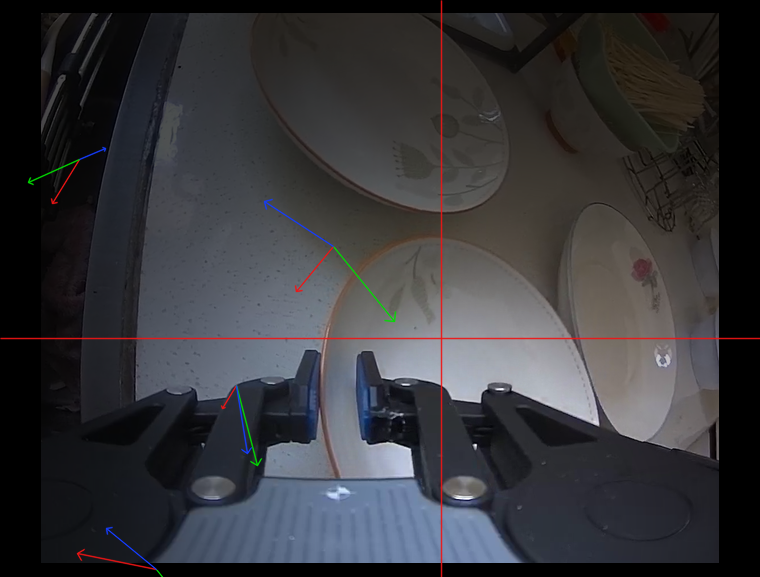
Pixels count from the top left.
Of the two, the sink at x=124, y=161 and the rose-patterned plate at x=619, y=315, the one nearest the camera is the sink.
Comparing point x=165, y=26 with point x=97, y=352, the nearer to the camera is point x=97, y=352.
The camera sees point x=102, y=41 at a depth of 0.219 m.
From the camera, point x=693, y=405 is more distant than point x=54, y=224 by 0.142 m.
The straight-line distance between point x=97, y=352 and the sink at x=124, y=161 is 0.095 m.
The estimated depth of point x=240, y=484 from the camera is 0.061 m.
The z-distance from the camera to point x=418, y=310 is 0.214 m.
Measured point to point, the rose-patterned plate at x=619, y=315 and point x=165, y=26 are 0.430 m apart.
